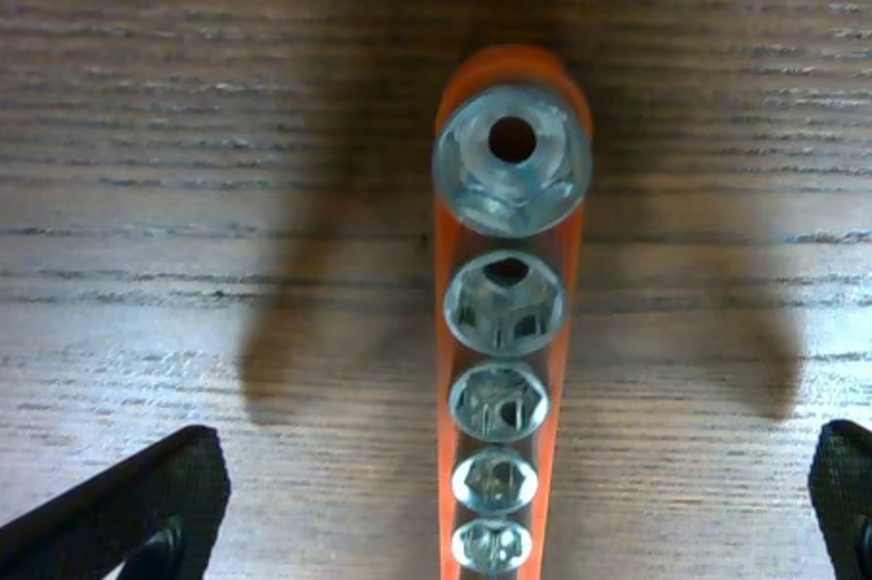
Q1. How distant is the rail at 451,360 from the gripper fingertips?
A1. approximately 0.027 m

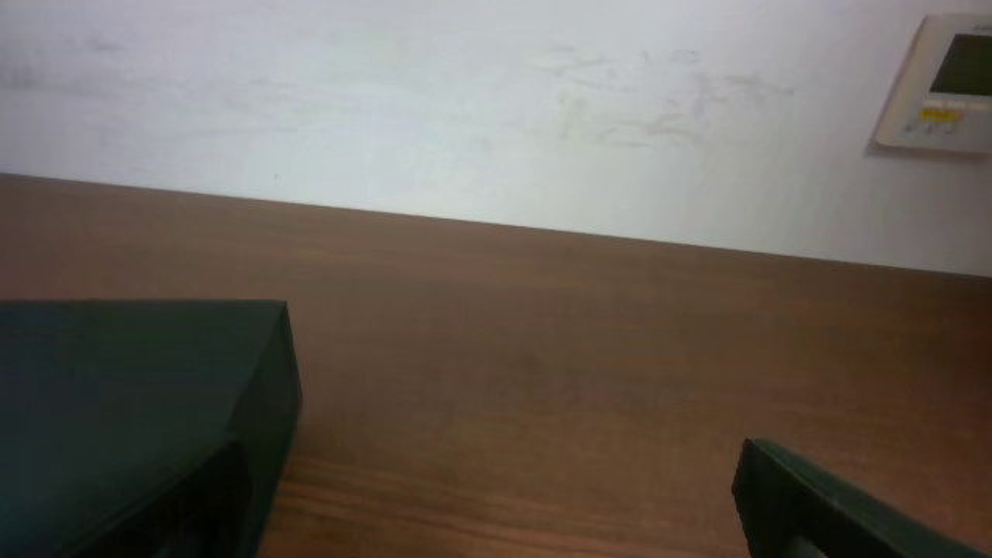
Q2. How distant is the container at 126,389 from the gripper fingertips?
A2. approximately 0.209 m

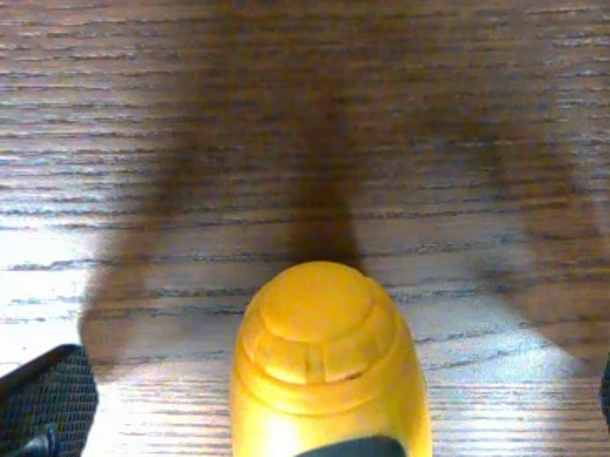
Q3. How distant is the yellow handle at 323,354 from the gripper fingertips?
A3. approximately 0.030 m

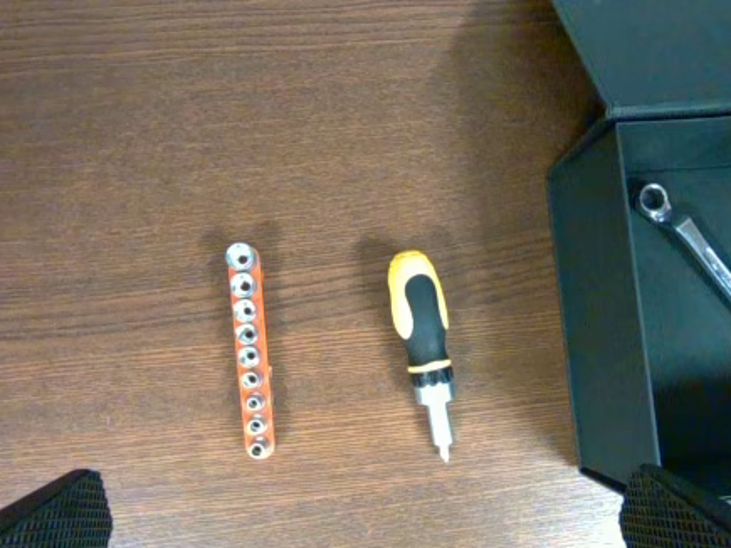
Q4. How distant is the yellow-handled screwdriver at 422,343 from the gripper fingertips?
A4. approximately 0.204 m

